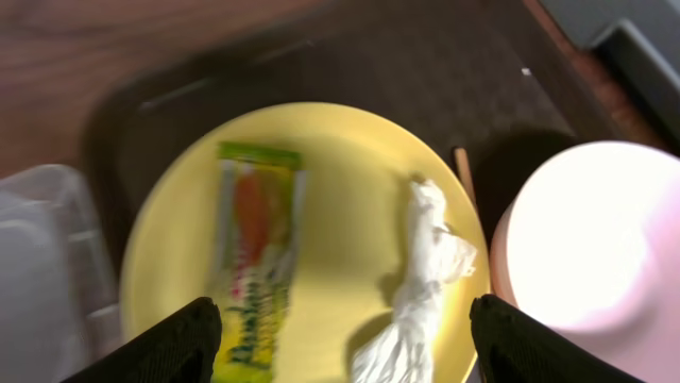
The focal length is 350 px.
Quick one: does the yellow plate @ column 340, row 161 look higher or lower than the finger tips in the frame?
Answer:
higher
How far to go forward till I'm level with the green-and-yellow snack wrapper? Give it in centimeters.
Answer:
roughly 8 cm
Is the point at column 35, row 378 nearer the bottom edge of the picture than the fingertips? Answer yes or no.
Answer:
yes
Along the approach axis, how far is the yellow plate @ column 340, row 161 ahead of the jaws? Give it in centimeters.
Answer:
roughly 13 cm
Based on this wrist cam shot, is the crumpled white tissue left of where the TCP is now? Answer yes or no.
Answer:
no
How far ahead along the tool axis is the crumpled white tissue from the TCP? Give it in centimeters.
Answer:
roughly 7 cm
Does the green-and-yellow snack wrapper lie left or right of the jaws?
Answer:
left
